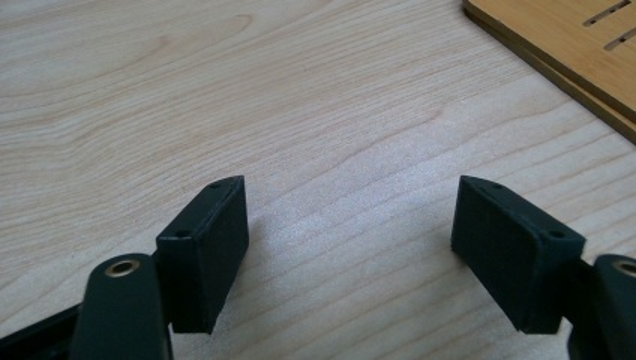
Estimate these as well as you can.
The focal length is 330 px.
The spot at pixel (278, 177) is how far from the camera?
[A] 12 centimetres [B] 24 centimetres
[A]
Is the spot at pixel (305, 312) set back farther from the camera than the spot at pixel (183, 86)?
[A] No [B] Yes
[A]
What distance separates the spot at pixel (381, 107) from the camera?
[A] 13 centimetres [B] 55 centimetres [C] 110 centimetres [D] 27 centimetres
[A]
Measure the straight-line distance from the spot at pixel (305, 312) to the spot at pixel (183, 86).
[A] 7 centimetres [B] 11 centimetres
[B]
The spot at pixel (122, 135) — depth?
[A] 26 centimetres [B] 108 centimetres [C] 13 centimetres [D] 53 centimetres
[C]
